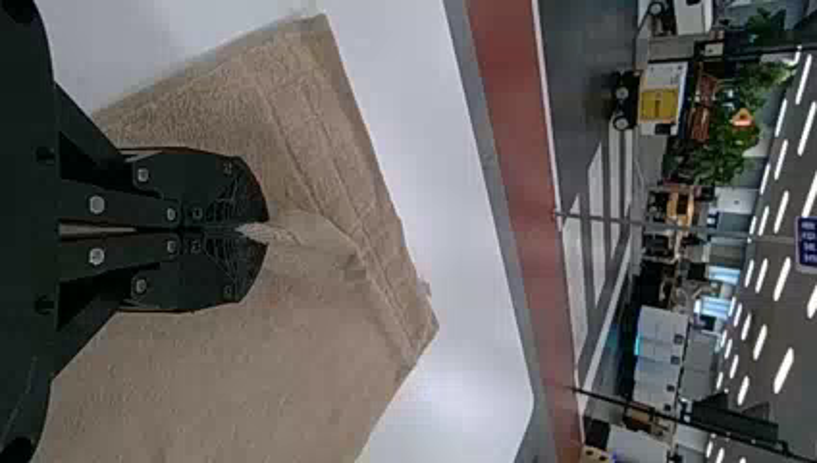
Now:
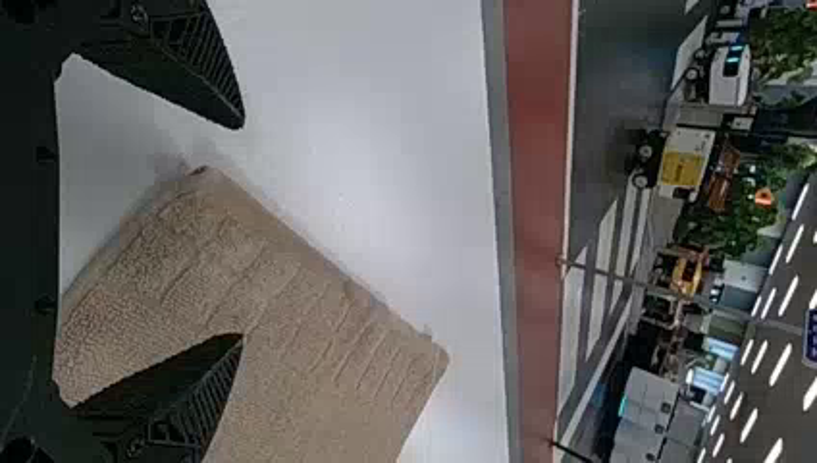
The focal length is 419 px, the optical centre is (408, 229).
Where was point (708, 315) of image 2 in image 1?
[707, 244]
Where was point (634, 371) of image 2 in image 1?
[644, 309]
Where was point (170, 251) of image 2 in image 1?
hidden
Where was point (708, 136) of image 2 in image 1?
[680, 67]
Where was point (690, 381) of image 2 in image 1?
[699, 310]
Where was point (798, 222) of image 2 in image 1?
[782, 138]
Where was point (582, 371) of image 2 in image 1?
[594, 318]
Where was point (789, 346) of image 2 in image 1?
[787, 260]
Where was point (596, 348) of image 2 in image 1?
[603, 293]
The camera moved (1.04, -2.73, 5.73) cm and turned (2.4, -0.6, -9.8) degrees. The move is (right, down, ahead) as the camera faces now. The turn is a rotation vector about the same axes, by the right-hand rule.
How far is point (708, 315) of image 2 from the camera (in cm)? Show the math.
Match in image 1: (707, 244)
Lens distortion: small
With the camera's turn undone = (707, 244) rotated by (-2.4, 0.6, 9.8) degrees = (707, 313)
Disparity in y = 313 − 315 = -2 px, too small to triangulate
Depth ≈ 897.4 cm
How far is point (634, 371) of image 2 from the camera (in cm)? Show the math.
Match in image 1: (644, 309)
Lens distortion: small
With the camera's turn undone = (644, 309) rotated by (-2.4, 0.6, 9.8) degrees = (634, 368)
Disparity in y = 368 − 371 = -3 px, too small to triangulate
Depth ≈ 729.0 cm
